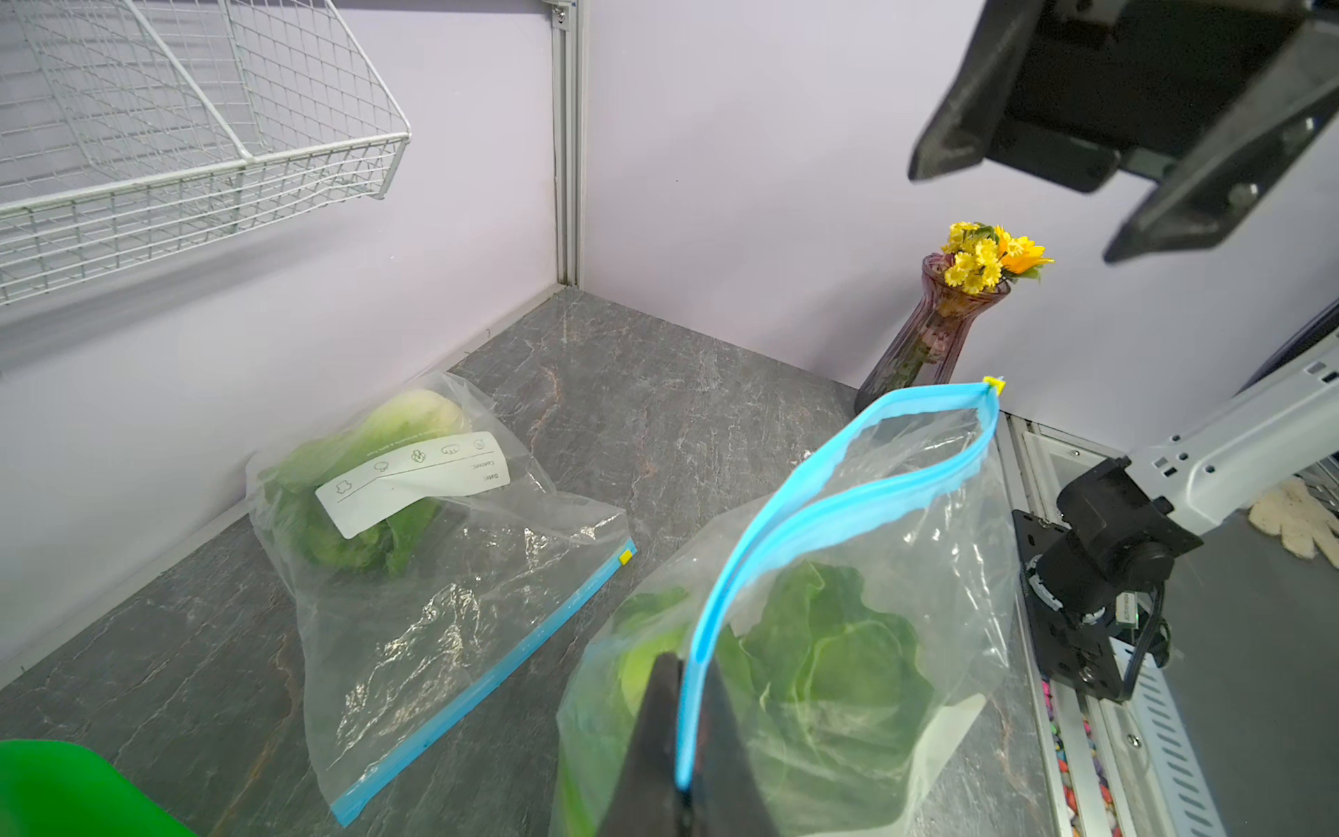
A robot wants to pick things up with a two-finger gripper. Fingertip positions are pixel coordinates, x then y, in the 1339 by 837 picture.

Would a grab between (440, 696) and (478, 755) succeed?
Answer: No

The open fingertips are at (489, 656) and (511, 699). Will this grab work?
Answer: No

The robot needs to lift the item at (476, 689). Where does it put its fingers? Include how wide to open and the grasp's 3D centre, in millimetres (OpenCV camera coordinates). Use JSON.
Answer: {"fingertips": [[449, 679], [485, 729]], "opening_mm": 47, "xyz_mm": [-153, 200, 344]}

